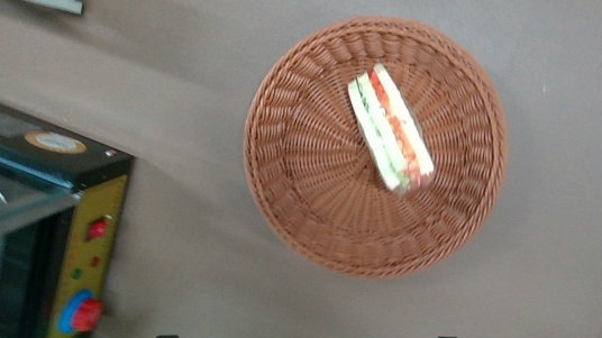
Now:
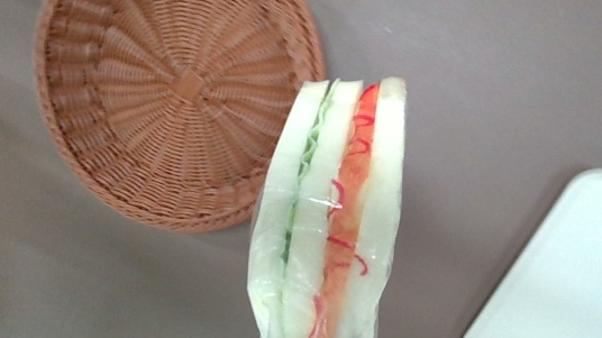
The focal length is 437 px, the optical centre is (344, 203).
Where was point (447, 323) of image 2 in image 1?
[597, 331]
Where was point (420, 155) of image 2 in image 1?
[573, 191]
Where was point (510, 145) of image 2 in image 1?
out of view
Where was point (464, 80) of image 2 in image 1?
out of view
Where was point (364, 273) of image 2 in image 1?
out of view
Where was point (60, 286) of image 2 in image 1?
[246, 329]
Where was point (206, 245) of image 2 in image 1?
[380, 283]
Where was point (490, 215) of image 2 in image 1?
out of view
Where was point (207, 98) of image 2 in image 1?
hidden
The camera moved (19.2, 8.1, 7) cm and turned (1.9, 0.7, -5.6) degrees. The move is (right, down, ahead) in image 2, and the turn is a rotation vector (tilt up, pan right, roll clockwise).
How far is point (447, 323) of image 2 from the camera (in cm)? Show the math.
Same point in image 1: (597, 331)
Lens distortion: small
With the camera's turn undone = (597, 331) rotated by (-1.9, -0.7, 5.6) degrees = (578, 370)
Disparity in x = 578 - 447 = 131 px
Pixels from centre = 578 - 344 = 234 px
Depth = (focal length · move right - pixels from centre · move ahead) / disparity = (437 · 19.2 - 234 · 7) / 131 = (8390.4 - 1638) / 131 = 6752.4 / 131 = 51.5 cm
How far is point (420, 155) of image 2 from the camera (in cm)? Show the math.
Same point in image 1: (573, 191)
Lens distortion: small
With the camera's turn undone = (573, 191) rotated by (-1.9, -0.7, 5.6) degrees = (566, 228)
Disparity in x = 566 - 420 = 146 px
Pixels from centre = 566 - 344 = 222 px
Depth = (focal length · move right - pixels from centre · move ahead) / disparity = (437 · 19.2 - 222 · 7) / 146 = (8390.4 - 1554) / 146 = 6836.4 / 146 = 46.8 cm
